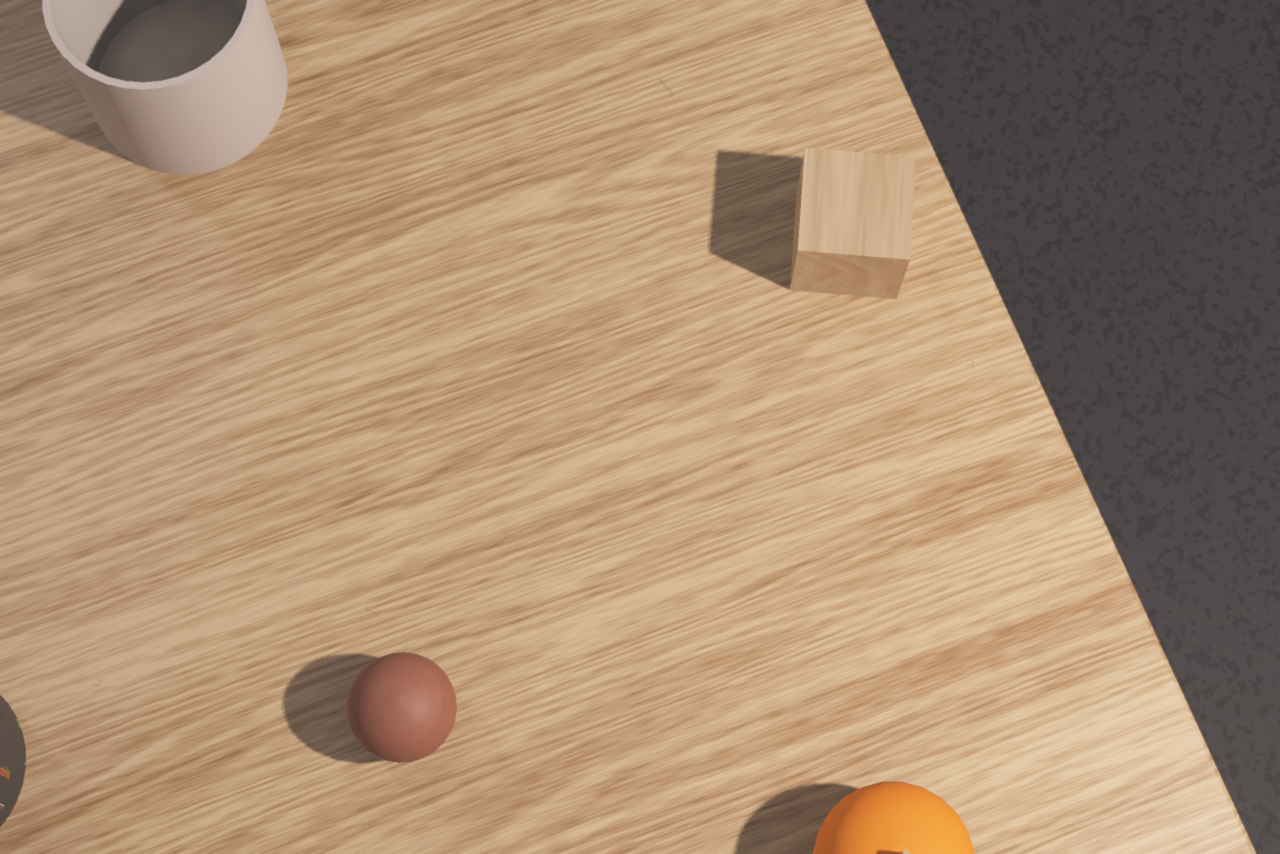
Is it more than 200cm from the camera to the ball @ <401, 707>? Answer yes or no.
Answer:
no
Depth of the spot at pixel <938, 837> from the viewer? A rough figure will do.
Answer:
78cm
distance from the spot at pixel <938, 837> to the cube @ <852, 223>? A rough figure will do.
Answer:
25cm
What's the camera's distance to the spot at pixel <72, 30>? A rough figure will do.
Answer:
88cm
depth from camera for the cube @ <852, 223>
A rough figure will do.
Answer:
86cm
